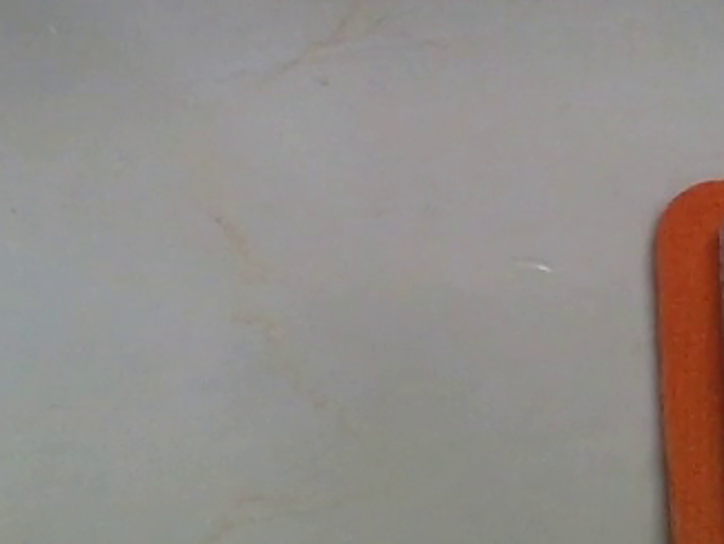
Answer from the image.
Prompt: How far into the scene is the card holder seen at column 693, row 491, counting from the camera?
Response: 0.099 metres

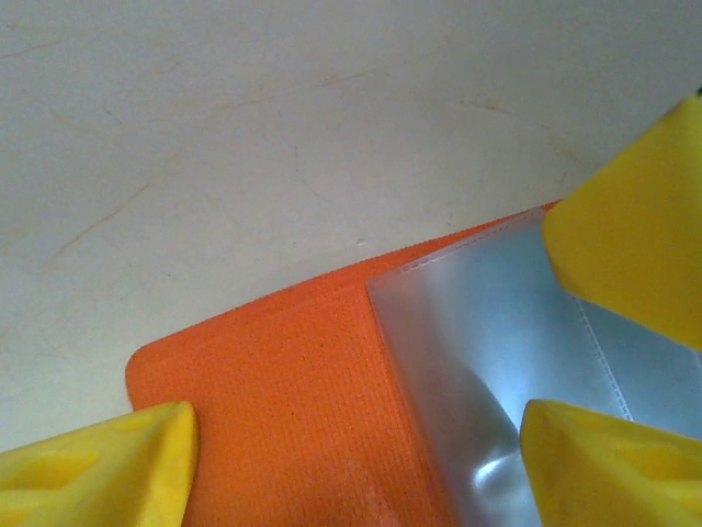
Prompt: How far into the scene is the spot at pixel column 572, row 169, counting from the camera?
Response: 0.120 metres

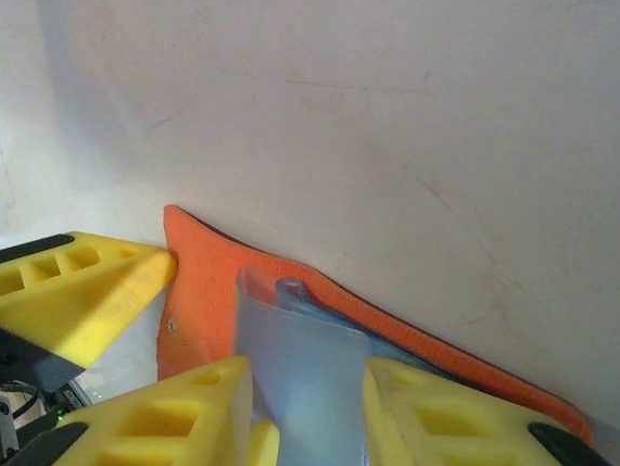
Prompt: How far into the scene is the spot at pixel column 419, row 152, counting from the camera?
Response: 0.086 metres

